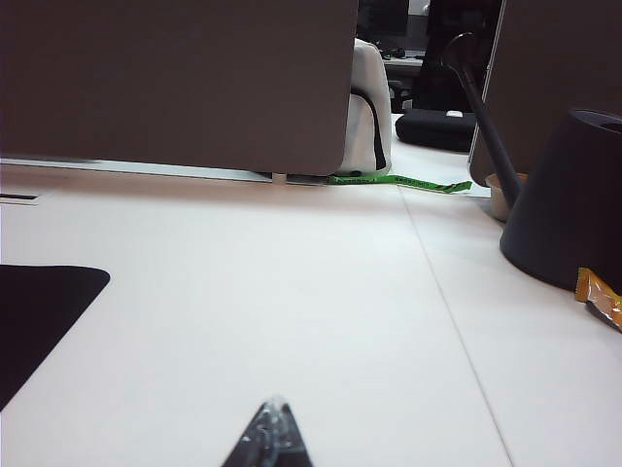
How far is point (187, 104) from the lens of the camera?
67.1cm

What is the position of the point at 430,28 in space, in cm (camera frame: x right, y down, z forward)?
(71.9, -128.9, 281.7)

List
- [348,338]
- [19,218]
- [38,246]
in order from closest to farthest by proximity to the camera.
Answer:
[348,338]
[38,246]
[19,218]

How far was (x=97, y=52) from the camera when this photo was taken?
641 mm

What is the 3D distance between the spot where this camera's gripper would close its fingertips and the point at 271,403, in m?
0.234

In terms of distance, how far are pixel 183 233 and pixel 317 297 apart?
0.676ft

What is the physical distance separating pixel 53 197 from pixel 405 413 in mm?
553

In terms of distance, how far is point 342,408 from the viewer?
1.029ft

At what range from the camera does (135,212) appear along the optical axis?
0.588m

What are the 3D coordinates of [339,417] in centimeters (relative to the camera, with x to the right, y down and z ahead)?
(1.6, 12.8, 30.5)

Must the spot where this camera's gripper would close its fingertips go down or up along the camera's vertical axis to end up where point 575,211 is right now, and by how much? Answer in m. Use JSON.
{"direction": "up", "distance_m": 0.059}

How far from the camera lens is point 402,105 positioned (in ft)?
11.427

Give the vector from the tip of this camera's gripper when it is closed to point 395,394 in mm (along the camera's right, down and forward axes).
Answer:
(67, 83, 233)

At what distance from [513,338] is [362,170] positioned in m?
0.429

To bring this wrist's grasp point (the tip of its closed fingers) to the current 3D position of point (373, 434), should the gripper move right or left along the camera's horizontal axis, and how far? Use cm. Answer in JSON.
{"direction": "right", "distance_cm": 4.7}

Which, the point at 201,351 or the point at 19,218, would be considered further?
the point at 19,218

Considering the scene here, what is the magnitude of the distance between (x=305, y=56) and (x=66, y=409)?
52.4 centimetres

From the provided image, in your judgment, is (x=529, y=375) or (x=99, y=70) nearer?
(x=529, y=375)

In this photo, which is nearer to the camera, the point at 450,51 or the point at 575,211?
the point at 575,211

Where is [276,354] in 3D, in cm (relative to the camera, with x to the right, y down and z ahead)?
(-3.2, 9.9, 35.8)

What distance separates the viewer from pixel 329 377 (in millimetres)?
339

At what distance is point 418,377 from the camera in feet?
1.132

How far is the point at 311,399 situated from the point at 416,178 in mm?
565

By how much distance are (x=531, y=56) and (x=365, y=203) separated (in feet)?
1.018

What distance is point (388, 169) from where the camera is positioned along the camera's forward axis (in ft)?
2.611

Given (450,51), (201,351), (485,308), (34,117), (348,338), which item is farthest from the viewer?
(34,117)

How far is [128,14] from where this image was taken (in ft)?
2.026
